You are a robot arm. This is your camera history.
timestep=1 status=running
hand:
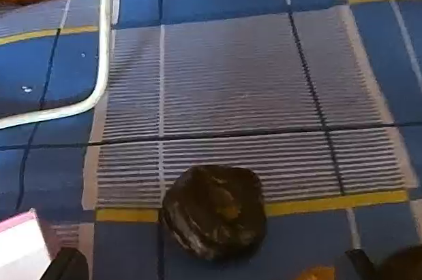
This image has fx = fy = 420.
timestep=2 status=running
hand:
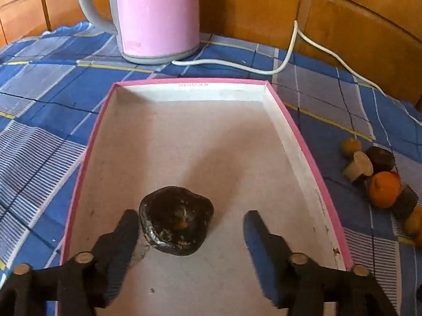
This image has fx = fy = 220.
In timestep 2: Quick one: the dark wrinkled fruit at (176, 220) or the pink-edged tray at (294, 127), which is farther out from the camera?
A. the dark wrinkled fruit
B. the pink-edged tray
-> B. the pink-edged tray
